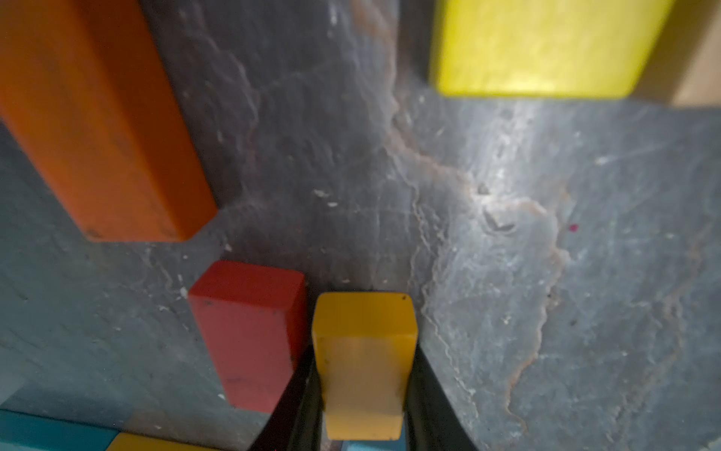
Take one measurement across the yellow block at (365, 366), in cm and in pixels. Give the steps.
Physical span ≈ 2.7 cm
Edges: (317, 366), (411, 366)
Span in pixels = 411 - 317 = 94 px
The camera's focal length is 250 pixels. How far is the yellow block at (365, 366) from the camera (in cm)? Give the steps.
Depth = focal length * physical span / span in pixels = 250 * 2.7 / 94 = 7.2 cm
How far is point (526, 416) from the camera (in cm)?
10.5
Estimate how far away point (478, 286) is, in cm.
7.4
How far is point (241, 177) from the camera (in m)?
0.064
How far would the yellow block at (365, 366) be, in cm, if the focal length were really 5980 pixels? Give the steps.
Depth = focal length * physical span / span in pixels = 5980 * 2.7 / 94 = 171.8 cm
